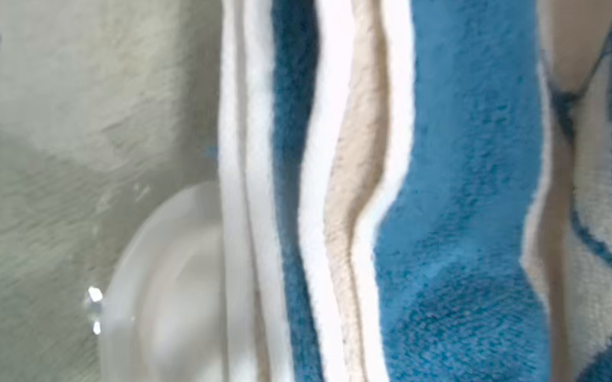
The actual distance between pixel (437, 23) and pixel (400, 192) is close to 34mm.
Depth-wise, of pixel (255, 286) and pixel (359, 39), the nearer is pixel (359, 39).
The estimated depth of pixel (400, 192) from the camera is 112mm.
The 3D distance between pixel (518, 0) and pixel (255, 286) comes to 86mm.
Straight-line distance, pixel (359, 39) to pixel (471, 2): 32mm.
Pixel (471, 2) lies at roughly 109mm from the camera.
The range from the camera to pixel (437, 23) is 104mm.
